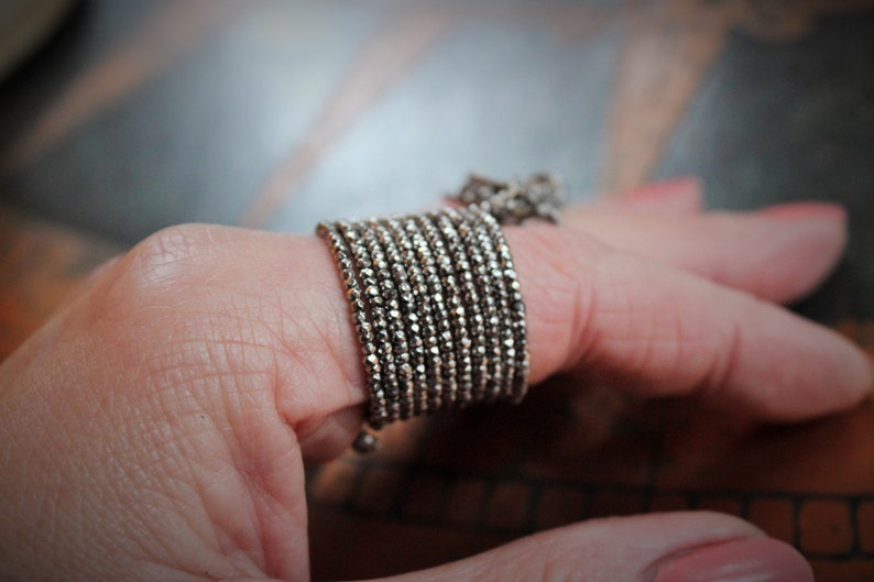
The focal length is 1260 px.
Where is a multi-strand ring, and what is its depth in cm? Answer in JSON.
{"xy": [439, 302], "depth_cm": 13.2}
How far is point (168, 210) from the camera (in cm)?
18.9
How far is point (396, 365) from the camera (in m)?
0.131
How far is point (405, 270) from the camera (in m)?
0.133
